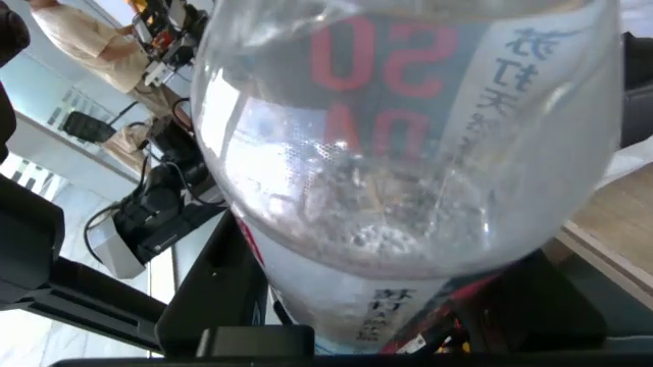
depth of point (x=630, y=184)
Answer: 39.8 cm
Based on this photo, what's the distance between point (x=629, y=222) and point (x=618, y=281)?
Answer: 7.3 cm
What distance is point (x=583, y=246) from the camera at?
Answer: 39.6 cm
